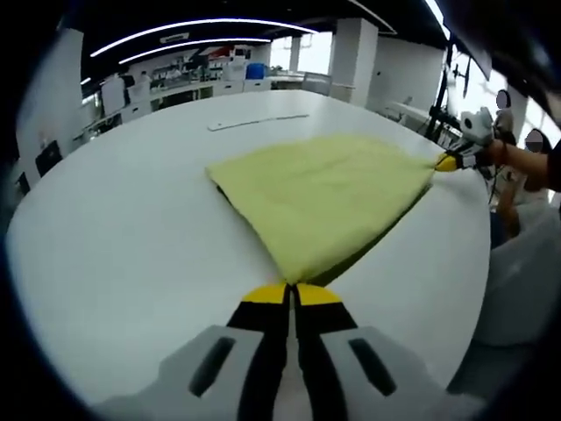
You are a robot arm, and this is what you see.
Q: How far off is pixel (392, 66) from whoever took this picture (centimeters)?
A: 332.3 cm
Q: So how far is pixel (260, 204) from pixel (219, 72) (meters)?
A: 6.054 m
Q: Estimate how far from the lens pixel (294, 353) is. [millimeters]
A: 96 mm
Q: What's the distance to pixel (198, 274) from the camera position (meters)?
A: 0.137 m
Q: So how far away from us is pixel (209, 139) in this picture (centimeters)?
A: 35.0 cm
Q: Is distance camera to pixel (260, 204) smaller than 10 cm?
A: no
